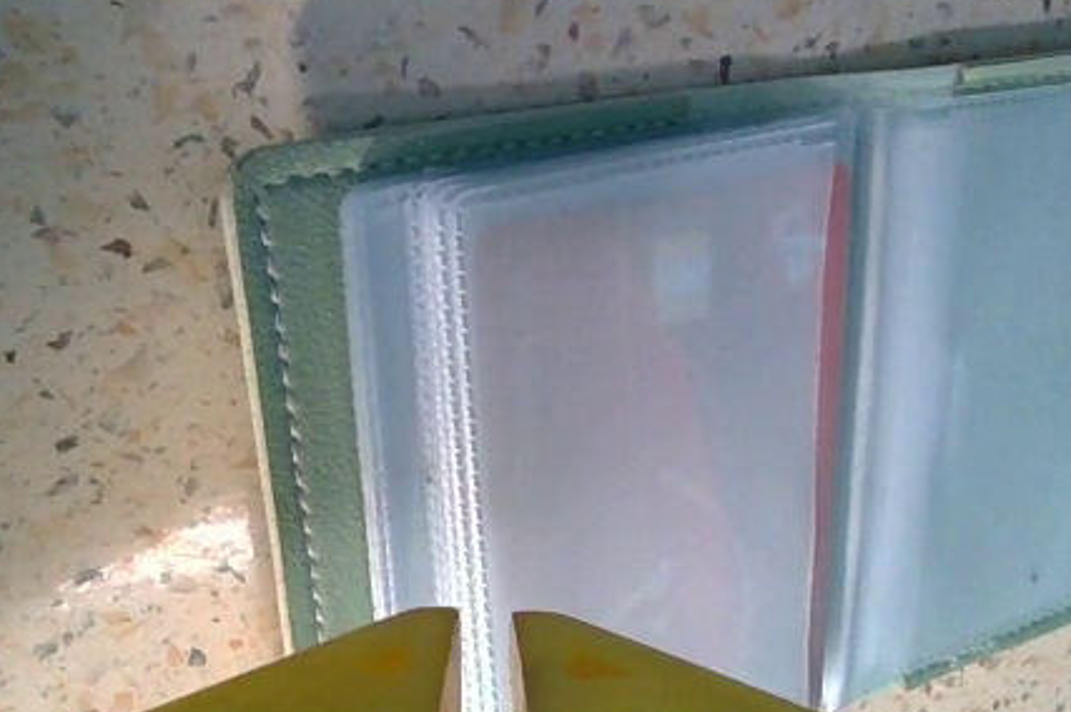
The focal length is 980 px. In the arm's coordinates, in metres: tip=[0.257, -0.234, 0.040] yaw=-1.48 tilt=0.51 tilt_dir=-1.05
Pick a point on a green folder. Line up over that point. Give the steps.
Green folder: pixel (284, 432)
Spot straight below the gripper: (383, 538)
Offset right in the image: about -0.011 m
Offset up in the image: about 0.015 m
Image right, in the arm's axes = (cos(yaw), sin(yaw)) = (cos(-1.48), sin(-1.48)) = (0.091, -0.996)
Image up, in the arm's axes = (-sin(yaw), cos(yaw)) = (0.996, 0.091)
Move = offset right * image right + offset up * image up = -0.011 * (0.091, -0.996) + 0.015 * (0.996, 0.091) = (0.014, 0.012) m
Goal = tip + move = (0.257, -0.234) + (0.014, 0.012) = (0.271, -0.222) m
Length of the move = sqrt(0.014^2 + 0.012^2) = 0.018 m
Lined up before moving (within 0.02 m)? 0.018 < 0.02, so yes
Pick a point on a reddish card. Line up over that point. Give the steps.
Reddish card: pixel (673, 419)
Spot straight below the gripper: (383, 538)
Offset right in the image: about 0.039 m
Offset up in the image: about 0.010 m
Image right, in the arm's axes = (cos(yaw), sin(yaw)) = (cos(-1.48), sin(-1.48)) = (0.091, -0.996)
Image up, in the arm's axes = (-sin(yaw), cos(yaw)) = (0.996, 0.091)
Move = offset right * image right + offset up * image up = 0.039 * (0.091, -0.996) + 0.010 * (0.996, 0.091) = (0.014, -0.038) m
Goal = tip + move = (0.257, -0.234) + (0.014, -0.038) = (0.271, -0.272) m
Length of the move = sqrt(0.014^2 + (-0.038)^2) = 0.040 m
Lined up before moving (within 0.02 m)? 0.040 >= 0.02, so no
